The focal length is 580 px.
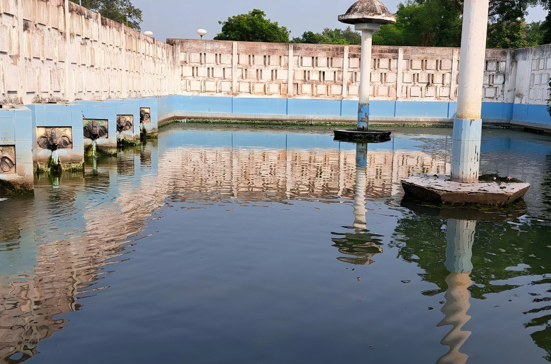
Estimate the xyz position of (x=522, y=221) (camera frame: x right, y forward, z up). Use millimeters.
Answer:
(3794, 8859, -604)

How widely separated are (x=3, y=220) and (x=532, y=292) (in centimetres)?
674

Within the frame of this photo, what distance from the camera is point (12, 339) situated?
14.5 ft

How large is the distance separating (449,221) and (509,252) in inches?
64.1

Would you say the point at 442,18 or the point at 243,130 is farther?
the point at 442,18

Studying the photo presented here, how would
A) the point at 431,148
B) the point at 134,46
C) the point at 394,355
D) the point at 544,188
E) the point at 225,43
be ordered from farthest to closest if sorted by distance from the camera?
the point at 225,43 > the point at 134,46 > the point at 431,148 > the point at 544,188 > the point at 394,355

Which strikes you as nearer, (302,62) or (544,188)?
(544,188)

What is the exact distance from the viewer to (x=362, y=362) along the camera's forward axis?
420 cm

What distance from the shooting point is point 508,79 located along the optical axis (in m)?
33.3

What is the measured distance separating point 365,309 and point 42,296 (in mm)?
2939

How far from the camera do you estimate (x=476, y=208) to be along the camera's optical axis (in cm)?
960

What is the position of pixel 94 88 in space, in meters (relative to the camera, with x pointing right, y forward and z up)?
(-5.53, 17.64, 2.87)

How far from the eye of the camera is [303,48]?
3231 centimetres

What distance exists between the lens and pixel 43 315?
4879 millimetres

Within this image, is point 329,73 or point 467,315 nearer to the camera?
point 467,315

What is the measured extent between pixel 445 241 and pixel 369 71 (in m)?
17.0

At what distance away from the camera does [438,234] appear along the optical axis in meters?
7.95

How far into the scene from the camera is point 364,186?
38.1ft

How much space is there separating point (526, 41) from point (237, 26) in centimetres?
3002

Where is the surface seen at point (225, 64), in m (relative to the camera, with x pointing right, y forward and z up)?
(-2.79, 32.00, 6.54)

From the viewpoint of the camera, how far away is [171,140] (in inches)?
801

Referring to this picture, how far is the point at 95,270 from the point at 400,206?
5.51 m

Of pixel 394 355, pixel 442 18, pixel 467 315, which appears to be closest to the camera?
pixel 394 355
